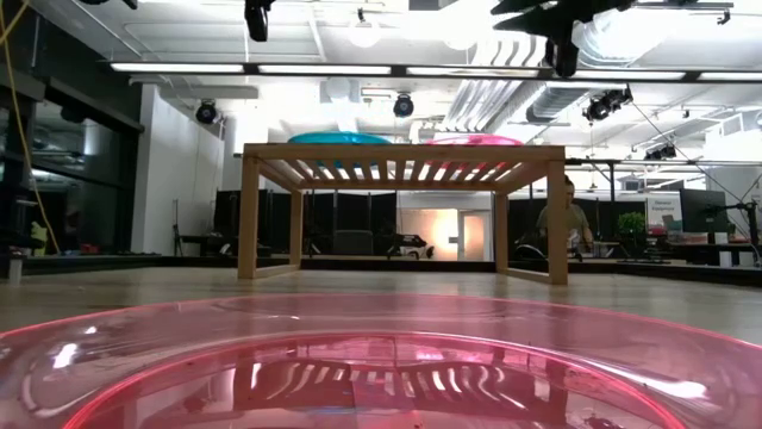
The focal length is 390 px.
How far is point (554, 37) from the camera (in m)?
0.449
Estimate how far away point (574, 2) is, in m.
0.433
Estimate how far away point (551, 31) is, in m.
0.445
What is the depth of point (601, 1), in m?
0.426
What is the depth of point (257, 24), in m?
0.465
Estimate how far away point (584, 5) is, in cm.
43.2
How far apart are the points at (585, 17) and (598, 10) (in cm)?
1.7
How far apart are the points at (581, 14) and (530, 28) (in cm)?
5.8
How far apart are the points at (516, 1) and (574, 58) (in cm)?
10.3
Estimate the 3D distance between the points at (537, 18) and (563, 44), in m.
0.059
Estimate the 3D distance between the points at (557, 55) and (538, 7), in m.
0.064
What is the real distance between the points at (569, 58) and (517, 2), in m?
0.097
